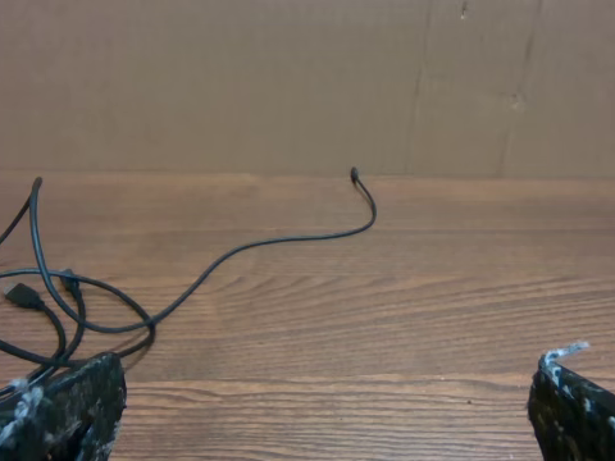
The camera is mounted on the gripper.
By my estimate, the brown wall at pixel (308, 77) is 55.4 centimeters from the camera.
Of the two, pixel (301, 36) and pixel (246, 251), the one nearest the camera is pixel (246, 251).
A string stretched from pixel (182, 168) to the brown wall at pixel (308, 77) would measure 22.3 centimeters.
